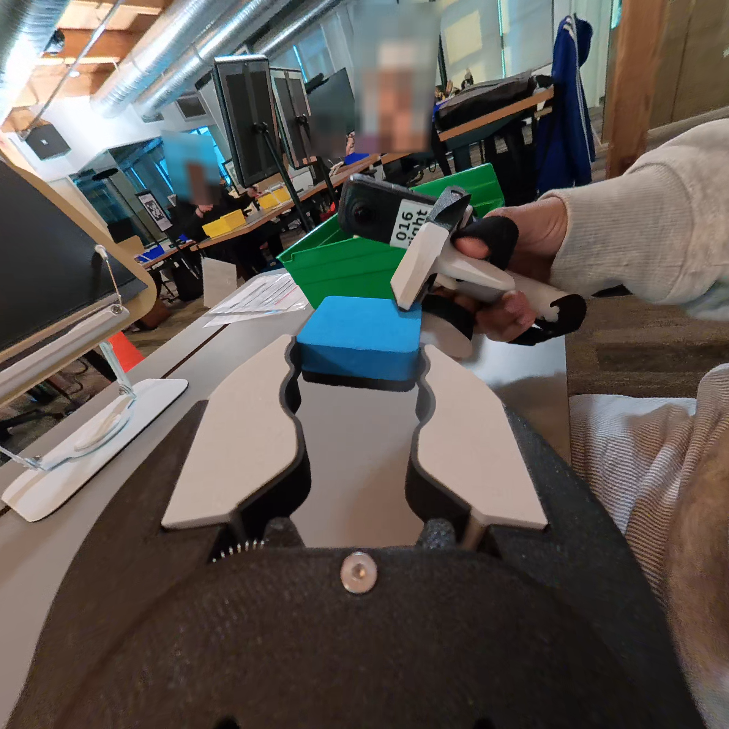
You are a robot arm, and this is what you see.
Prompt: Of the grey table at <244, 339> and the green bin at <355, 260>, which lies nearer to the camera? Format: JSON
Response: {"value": "green bin"}

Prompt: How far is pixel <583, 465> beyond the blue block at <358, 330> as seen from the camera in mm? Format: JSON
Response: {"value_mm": 124}

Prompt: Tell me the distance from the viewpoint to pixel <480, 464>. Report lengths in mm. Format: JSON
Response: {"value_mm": 72}

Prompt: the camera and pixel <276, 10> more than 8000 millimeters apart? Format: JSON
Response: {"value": false}

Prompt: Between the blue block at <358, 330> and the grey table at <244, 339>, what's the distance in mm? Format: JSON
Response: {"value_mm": 461}

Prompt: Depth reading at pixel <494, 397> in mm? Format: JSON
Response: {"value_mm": 93}

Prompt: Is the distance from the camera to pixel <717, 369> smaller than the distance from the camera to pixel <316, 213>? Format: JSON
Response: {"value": true}

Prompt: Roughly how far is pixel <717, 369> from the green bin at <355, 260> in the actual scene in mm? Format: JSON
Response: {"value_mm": 378}

